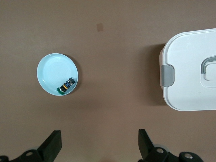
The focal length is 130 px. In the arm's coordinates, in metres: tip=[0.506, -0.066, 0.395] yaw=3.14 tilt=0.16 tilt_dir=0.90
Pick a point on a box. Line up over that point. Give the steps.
Box: pixel (192, 71)
Going straight down, the gripper lands at: (116, 77)
Offset right in the picture: about 0.231 m
Offset up in the picture: about 0.042 m
Picture right, in the arm's axes = (cos(yaw), sin(yaw)) = (cos(3.14), sin(3.14)) = (-1.000, 0.002)
Picture up, in the arm's axes = (-sin(yaw), cos(yaw)) = (-0.002, -1.000)
Move = offset right * picture right + offset up * picture up = 0.231 * (-1.000, 0.002) + 0.042 * (-0.002, -1.000) = (-0.231, -0.042) m
Target = tip + move = (0.506, -0.066) + (-0.231, -0.042) = (0.275, -0.108) m
Distance to move = sqrt((-0.231)^2 + (-0.042)^2) = 0.235 m
Lined up to begin with (within 0.02 m)? 0.235 >= 0.02, so no
